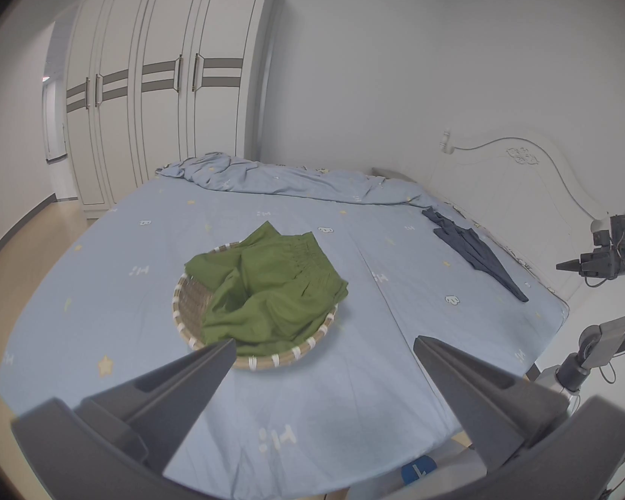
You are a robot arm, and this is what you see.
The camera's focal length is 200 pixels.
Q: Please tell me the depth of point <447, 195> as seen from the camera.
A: Approx. 51.6 in
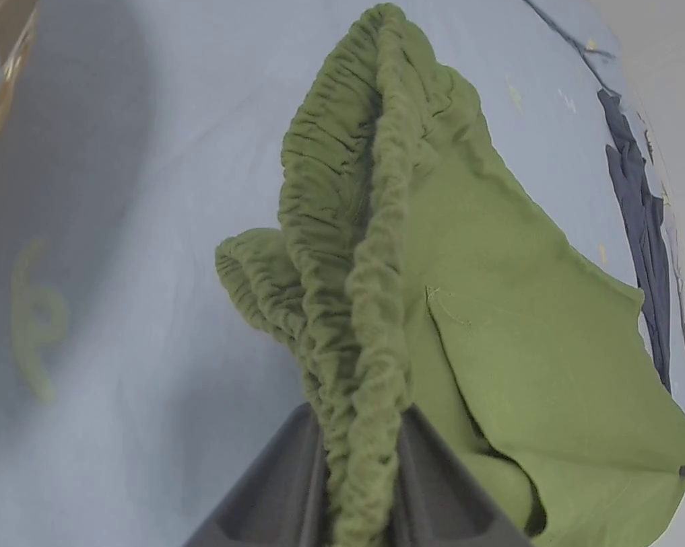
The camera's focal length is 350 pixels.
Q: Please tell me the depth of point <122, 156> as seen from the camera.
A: Approx. 4.5 in
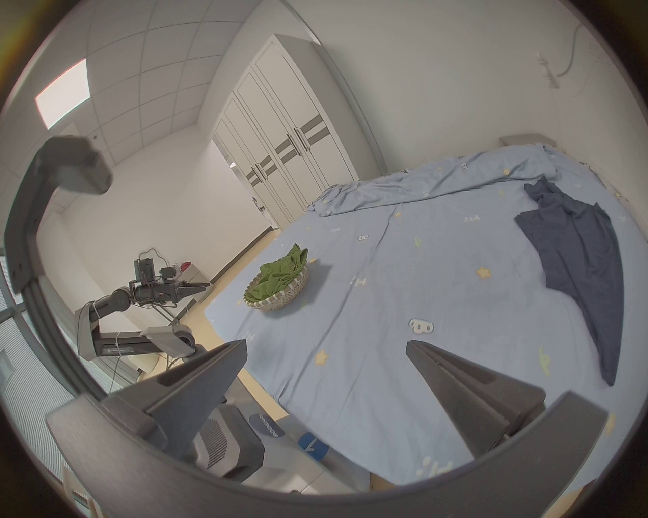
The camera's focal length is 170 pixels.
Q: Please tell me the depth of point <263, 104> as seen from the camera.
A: Approx. 50.3 in
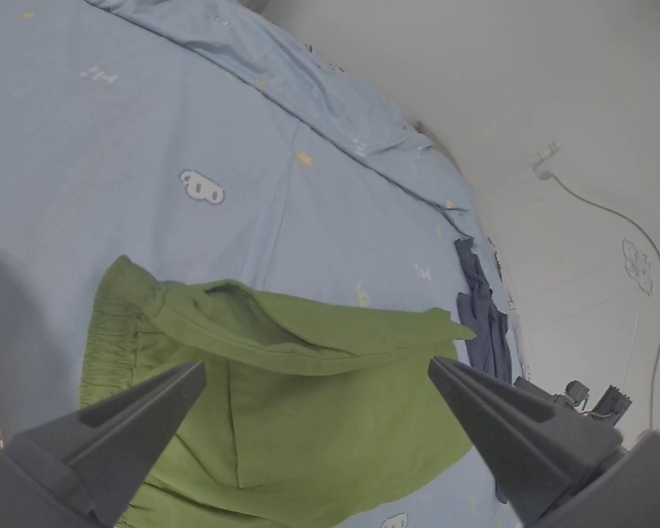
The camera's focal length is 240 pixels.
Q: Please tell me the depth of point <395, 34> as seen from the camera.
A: Approx. 37.1 in
